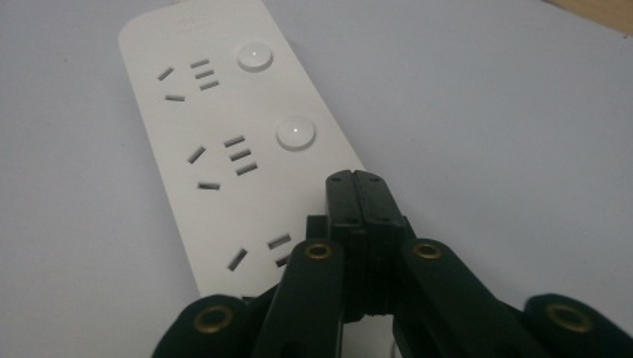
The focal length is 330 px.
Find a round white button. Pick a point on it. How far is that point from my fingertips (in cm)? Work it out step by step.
Where the fingertips would meet: pixel (341, 197), depth ~ 11.2 cm
Round white button: pixel (256, 54), depth ~ 13.8 cm
Ahead = object depth - fingertip depth = 13.8 - 11.2 = 2.6 cm
Right of the fingertips ~ -3.4 cm
Down from the fingertips ~ -6.0 cm
Total distance = sqrt(ahead**2 + right**2 + down**2) = sqrt(2.6**2 + (-3.4)**2 + (-6.0)**2) = 7.4 cm
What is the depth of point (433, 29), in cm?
19.8
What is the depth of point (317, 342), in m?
0.049
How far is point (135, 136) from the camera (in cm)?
15.6
